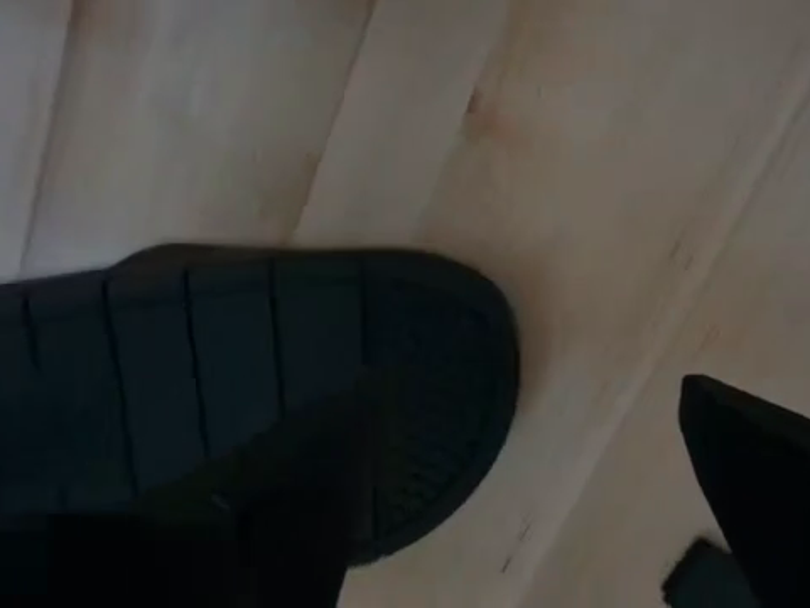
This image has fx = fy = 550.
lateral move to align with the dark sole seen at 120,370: 12 centimeters left.
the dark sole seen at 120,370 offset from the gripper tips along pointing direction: 5 centimeters.
